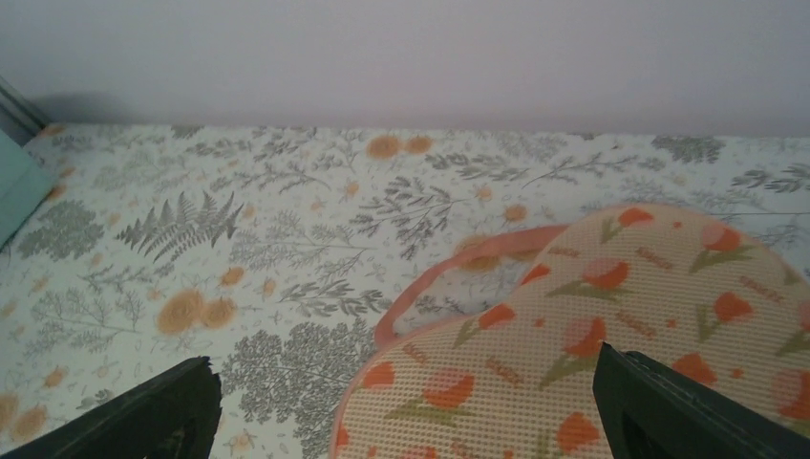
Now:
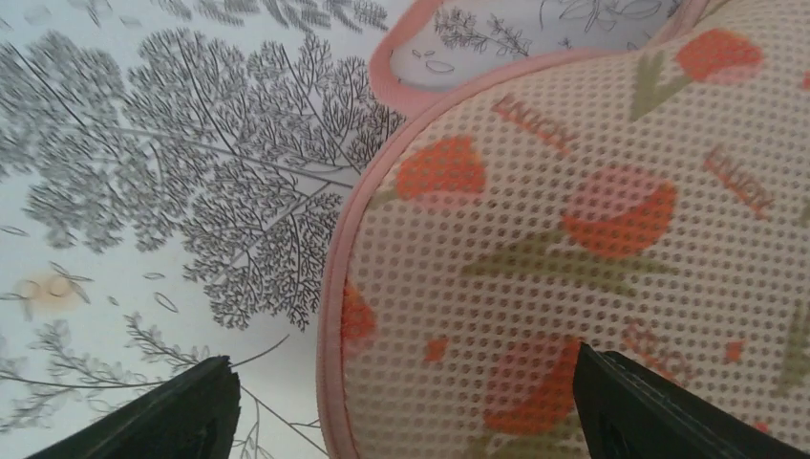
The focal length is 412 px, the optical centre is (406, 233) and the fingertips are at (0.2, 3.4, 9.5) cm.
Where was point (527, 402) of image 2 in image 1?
out of view
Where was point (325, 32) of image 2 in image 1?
[364, 314]
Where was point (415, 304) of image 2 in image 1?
[364, 432]
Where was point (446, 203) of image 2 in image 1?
[379, 389]
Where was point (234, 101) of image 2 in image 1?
[323, 351]
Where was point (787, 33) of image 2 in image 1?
[528, 303]
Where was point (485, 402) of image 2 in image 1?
out of view
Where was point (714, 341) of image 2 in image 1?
[497, 450]
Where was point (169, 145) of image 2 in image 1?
[295, 373]
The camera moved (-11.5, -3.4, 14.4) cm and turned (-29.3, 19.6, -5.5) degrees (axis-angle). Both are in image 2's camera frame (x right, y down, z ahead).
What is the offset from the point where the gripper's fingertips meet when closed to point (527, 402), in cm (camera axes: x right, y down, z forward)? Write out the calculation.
In image 1: out of view, so can't triangulate
Depth by eye ~ 9.8 cm
Right of the camera = (x - centre x) * depth / focal length = (527 - 406) * 9.8 / 412 = 2.9 cm
Down from the camera = (y - centre y) * depth / focal length = (402 - 233) * 9.8 / 412 = 4.0 cm
From the fingertips = (right, down, depth) - fingertips = (2.9, 4.0, 9.8) - (0.2, 3.4, 9.5) = (2.7, 0.6, 0.3) cm
If I closed now, would that point be between the fingertips? maybe
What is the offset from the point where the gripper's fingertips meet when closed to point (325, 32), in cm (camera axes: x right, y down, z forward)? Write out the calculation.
In image 1: (364, 314)
Lens distortion: small
Corrected for the turn = (364, 314) rotated by (29.3, -19.6, 5.5) degrees = (205, 80)
Disparity in x = 205 - 325 = -120 px
Pixels from centre = 205 - 406 = -201 px
Depth = (focal length * move right - pixels from centre * move ahead) / disparity = (412 * (-11.5) - (-201) * 14.4) / (-120) = (-4738 - (-2894.4)) / (-120) = -1843.6 / (-120) = 15.4 cm
Right of the camera = (x - centre x) * depth / focal length = (325 - 406) * 15.4 / 412 = -3.0 cm
Down from the camera = (y - centre y) * depth / focal length = (32 - 233) * 15.4 / 412 = -7.5 cm
From the fingertips = (right, down, depth) - fingertips = (-3.0, -7.5, 15.4) - (0.2, 3.4, 9.5) = (-3.2, -10.9, 5.9) cm
If I closed now, would that point be between the fingertips? no
